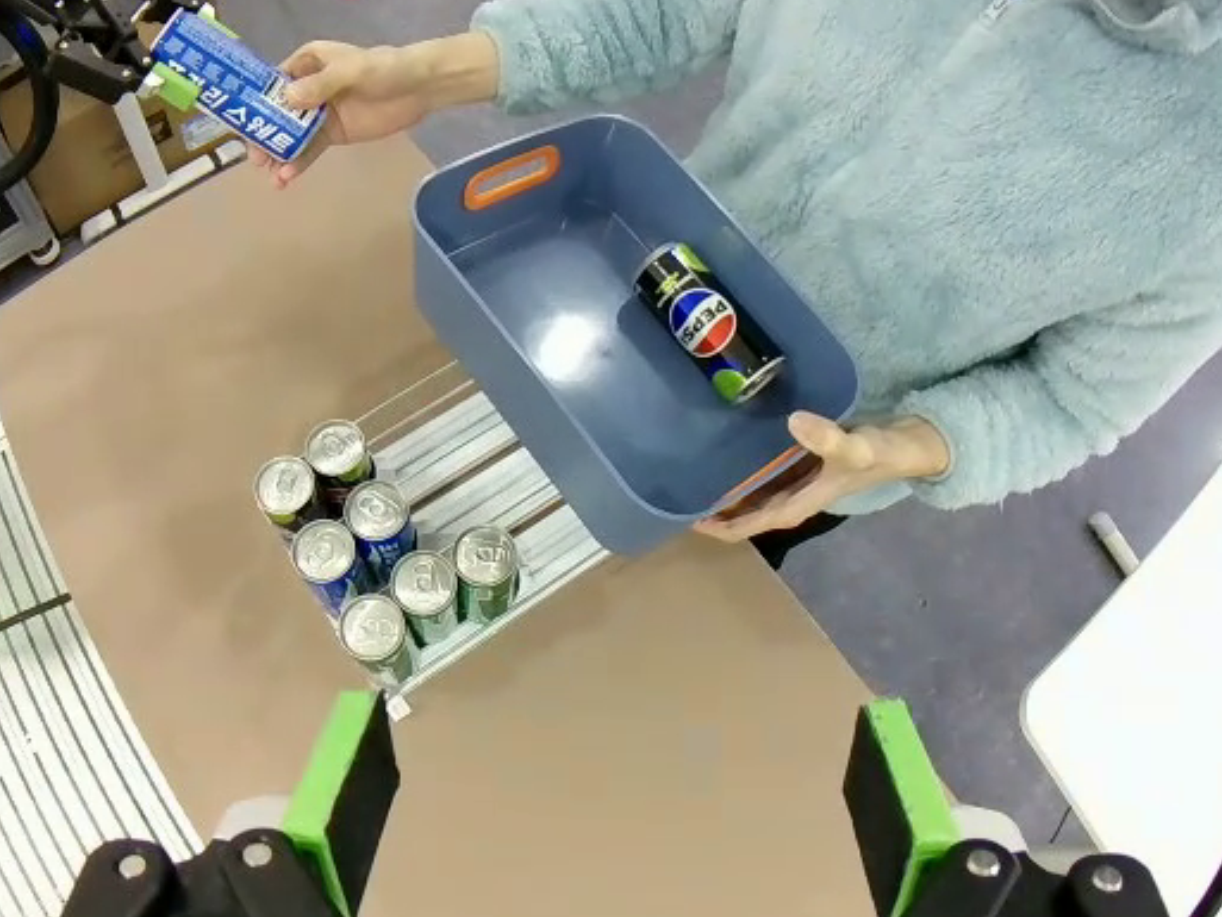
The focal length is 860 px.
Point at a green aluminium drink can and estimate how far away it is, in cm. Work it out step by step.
Pixel: (489, 565)
Edge pixels: (458, 575), (518, 575)
Apparent size = 518 - 458 = 60 px
Real size ~ 4.6 cm
Depth = focal length * real size / apparent size = 860 * 4.6 / 60 = 65.9 cm
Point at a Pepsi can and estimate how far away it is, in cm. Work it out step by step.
Pixel: (680, 289)
Edge pixels: (653, 253), (761, 389)
Apparent size = sqrt((761 - 653)**2 + (389 - 253)**2) = 174 px
Real size ~ 12.7 cm
Depth = focal length * real size / apparent size = 860 * 12.7 / 174 = 62.8 cm
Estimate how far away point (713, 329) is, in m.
0.590
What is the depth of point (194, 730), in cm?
70.6
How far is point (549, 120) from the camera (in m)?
2.174
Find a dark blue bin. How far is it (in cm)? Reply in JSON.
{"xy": [537, 232], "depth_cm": 66.5}
